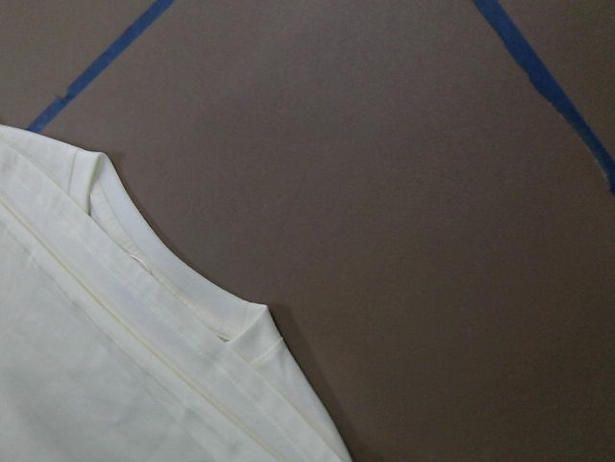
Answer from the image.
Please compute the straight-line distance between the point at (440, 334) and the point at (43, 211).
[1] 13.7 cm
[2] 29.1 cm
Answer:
[2] 29.1 cm
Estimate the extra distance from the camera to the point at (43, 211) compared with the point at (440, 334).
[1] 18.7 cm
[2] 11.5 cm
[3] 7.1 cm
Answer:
[3] 7.1 cm
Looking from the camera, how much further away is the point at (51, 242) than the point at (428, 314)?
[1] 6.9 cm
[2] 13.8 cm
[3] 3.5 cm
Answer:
[1] 6.9 cm
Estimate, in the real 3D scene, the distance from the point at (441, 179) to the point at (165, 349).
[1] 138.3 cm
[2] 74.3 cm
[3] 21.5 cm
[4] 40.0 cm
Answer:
[3] 21.5 cm
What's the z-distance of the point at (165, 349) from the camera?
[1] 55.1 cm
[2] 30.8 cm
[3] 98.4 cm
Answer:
[2] 30.8 cm
